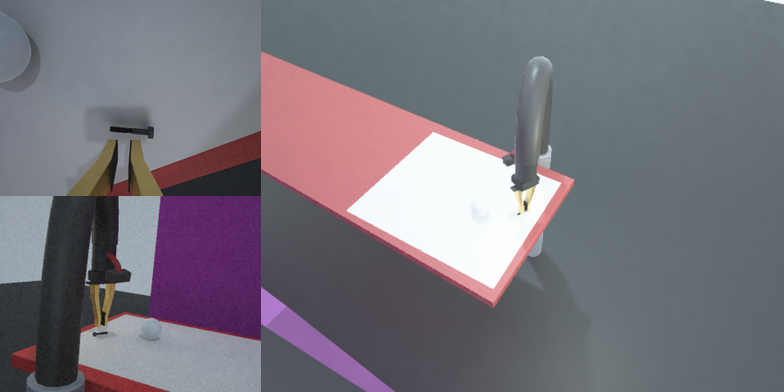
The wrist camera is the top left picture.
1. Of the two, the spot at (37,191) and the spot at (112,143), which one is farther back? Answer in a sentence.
Of the pair the spot at (37,191) and the spot at (112,143), the one farther out is the spot at (37,191).
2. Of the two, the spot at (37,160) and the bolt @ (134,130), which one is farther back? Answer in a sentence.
Of the pair the spot at (37,160) and the bolt @ (134,130), the one farther out is the spot at (37,160).
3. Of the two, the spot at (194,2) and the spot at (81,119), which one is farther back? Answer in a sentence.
Of the pair the spot at (194,2) and the spot at (81,119), the one farther out is the spot at (81,119).
